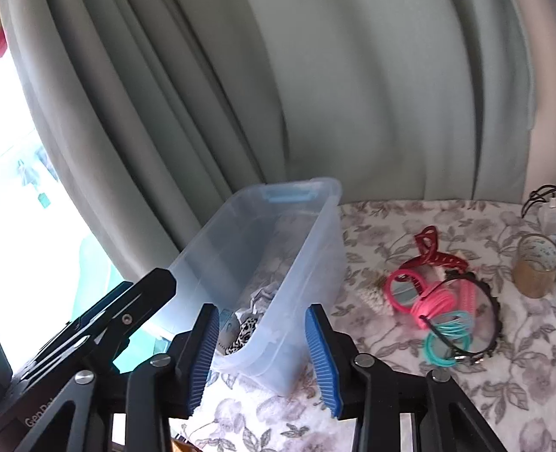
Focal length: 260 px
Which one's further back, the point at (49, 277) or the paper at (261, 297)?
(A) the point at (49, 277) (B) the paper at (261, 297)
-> A
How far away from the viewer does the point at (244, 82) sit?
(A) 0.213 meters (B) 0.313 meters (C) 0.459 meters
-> C
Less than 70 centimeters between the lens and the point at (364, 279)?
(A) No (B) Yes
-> B
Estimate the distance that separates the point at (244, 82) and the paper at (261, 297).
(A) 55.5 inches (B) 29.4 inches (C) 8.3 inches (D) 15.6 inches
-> D
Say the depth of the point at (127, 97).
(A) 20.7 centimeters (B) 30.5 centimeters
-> B
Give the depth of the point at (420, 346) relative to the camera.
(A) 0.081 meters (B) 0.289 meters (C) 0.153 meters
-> B
